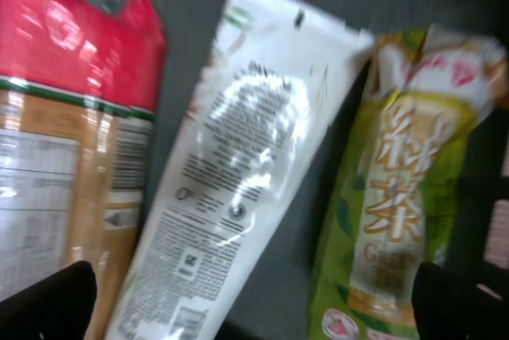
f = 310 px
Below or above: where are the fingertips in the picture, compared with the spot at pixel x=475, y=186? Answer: below
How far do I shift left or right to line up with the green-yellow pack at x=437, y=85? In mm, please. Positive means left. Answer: -67
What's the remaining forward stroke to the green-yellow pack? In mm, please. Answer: 38
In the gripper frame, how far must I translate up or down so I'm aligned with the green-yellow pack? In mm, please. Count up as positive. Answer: 52
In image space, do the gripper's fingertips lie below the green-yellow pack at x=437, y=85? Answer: yes
